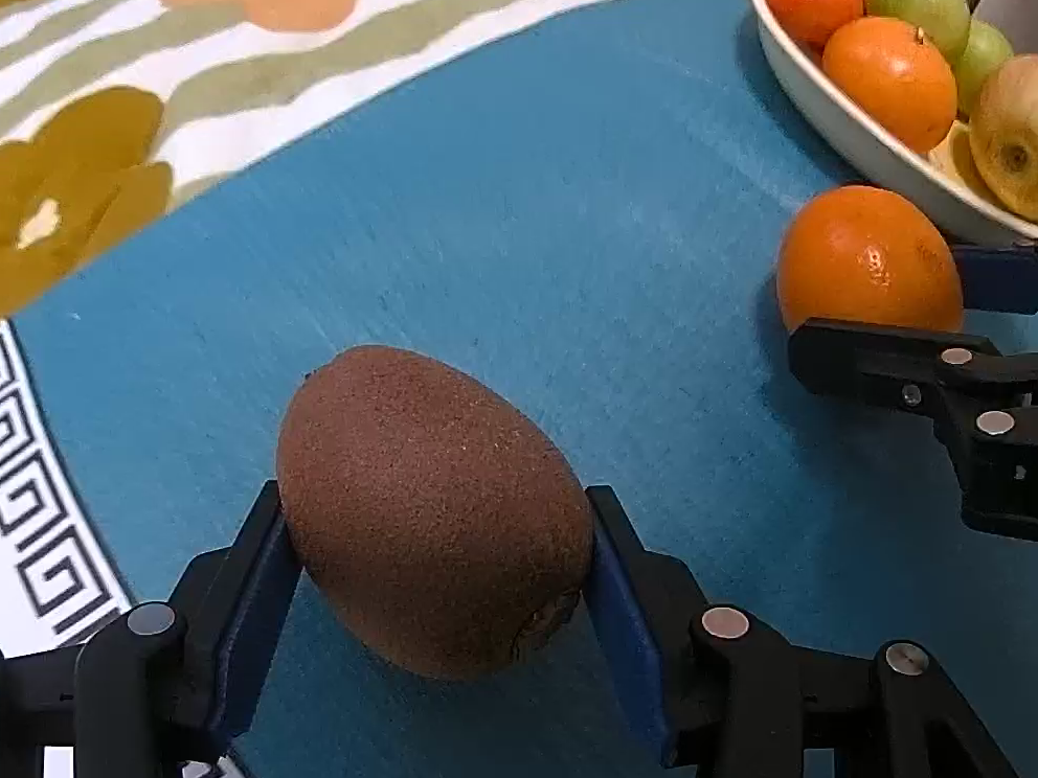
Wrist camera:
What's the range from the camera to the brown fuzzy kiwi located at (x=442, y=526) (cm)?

9.1 centimeters

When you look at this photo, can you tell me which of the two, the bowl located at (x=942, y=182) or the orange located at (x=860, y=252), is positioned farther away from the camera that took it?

The bowl

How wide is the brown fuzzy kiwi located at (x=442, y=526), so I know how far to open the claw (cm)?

4.5 centimeters

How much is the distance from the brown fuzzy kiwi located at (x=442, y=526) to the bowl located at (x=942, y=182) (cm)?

19.8 centimeters

